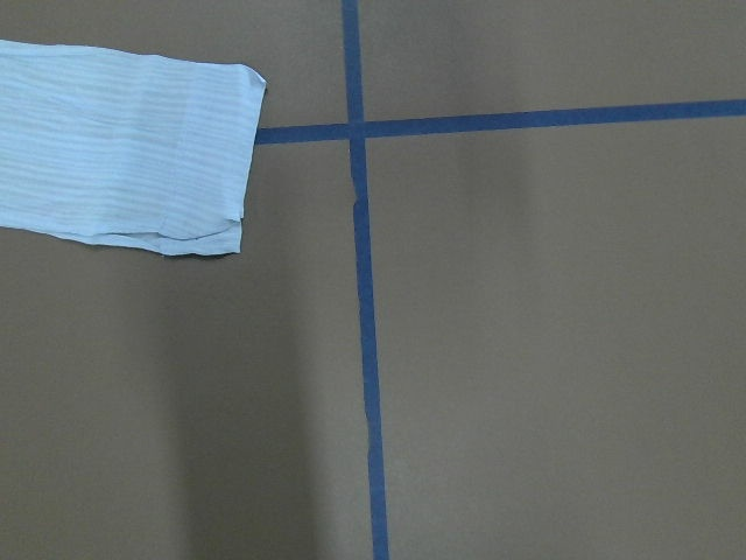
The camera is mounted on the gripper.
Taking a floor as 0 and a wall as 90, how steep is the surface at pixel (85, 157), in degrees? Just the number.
4

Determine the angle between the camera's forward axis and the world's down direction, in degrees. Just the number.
2

